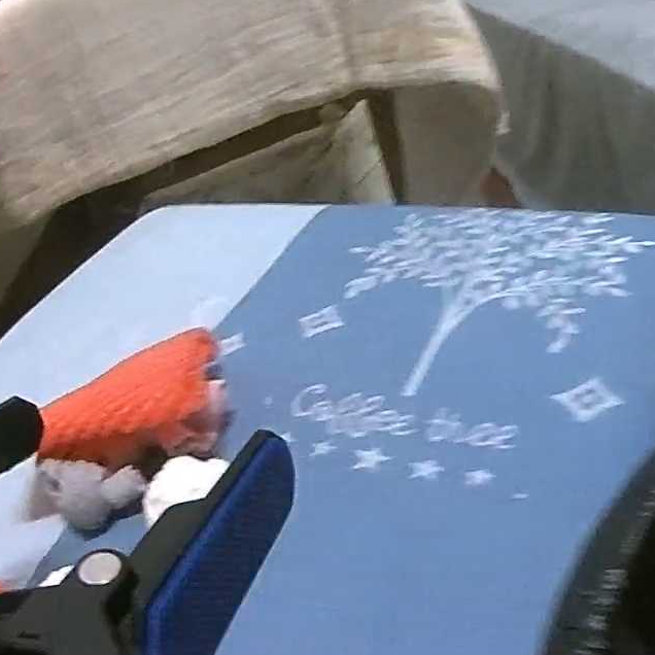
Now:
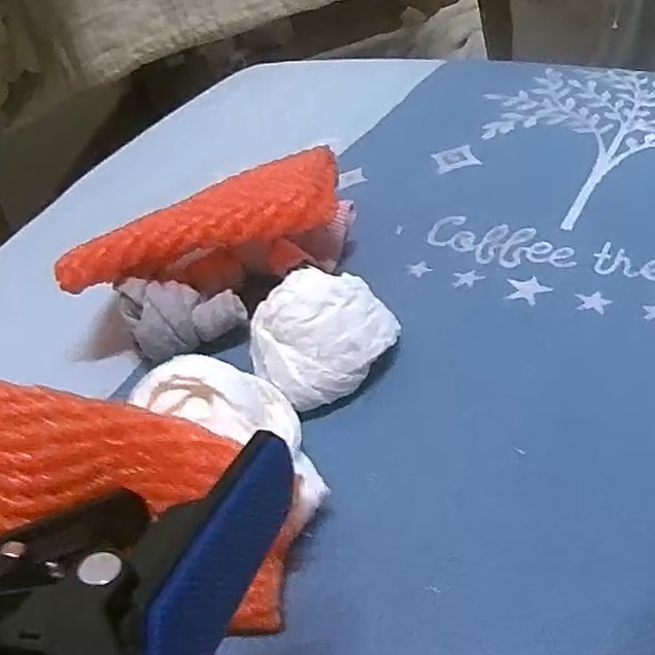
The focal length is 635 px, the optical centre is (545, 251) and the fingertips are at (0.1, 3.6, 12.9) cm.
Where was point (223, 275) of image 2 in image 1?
[124, 452]
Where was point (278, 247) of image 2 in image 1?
[164, 429]
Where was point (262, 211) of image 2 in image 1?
[144, 404]
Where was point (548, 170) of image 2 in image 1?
[400, 330]
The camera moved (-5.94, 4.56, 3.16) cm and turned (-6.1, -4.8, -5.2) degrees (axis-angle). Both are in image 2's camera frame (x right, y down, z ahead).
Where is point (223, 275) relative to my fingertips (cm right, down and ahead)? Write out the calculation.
Match in image 1: (124, 452)
Lens distortion: too large to triangulate
Estimated depth ≈ 26.6 cm
Right of the camera ≈ -14.9 cm
Down from the camera ≈ 1.1 cm
From the fingertips = (right, down, depth) − fingertips = (-14.9, 1.1, 26.6) − (0.1, 3.6, 12.9) = (-15.0, -2.5, 13.7) cm
Between the fingers? no
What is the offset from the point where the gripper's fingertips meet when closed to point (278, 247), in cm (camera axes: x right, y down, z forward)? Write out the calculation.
Match in image 1: (164, 429)
Lens distortion: too large to triangulate
Estimated depth ≈ 27.4 cm
Right of the camera ≈ -12.3 cm
Down from the camera ≈ -0.2 cm
From the fingertips = (right, down, depth) − fingertips = (-12.3, -0.2, 27.4) − (0.1, 3.6, 12.9) = (-12.4, -3.8, 14.5) cm
Between the fingers? no
